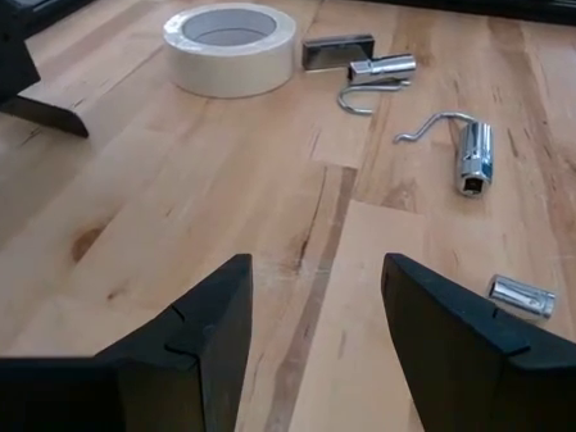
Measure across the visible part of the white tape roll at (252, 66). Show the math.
True span: about 10.1 cm
Edges: (168, 50), (293, 50)
Span in the image = 293 - 168 = 125 px
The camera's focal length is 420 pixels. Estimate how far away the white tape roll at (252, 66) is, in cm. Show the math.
Depth = focal length * true span / span in the image = 420 * 10.1 / 125 = 33.9 cm
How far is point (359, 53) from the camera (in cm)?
37.3
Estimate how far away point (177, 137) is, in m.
0.305
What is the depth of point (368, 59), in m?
0.351
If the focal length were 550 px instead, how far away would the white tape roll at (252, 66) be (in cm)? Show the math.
Depth = focal length * true span / span in the image = 550 * 10.1 / 125 = 44.4 cm
